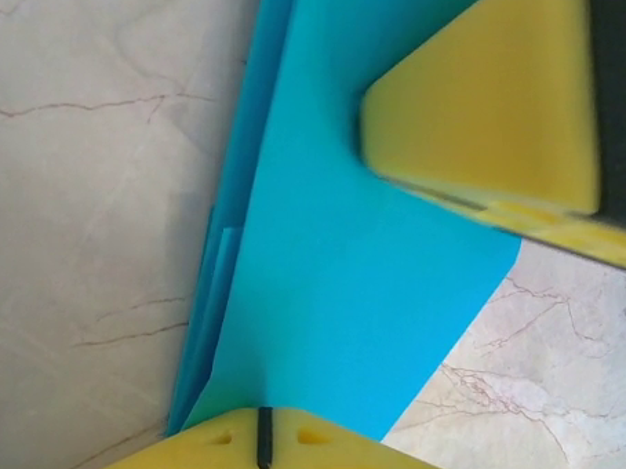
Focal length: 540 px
more distant of the spot at (366, 370) / the spot at (135, 443) = The spot at (366, 370).
camera range to the spot at (101, 28) = 7cm.
lens-to-spot at (46, 137) distance = 7cm.
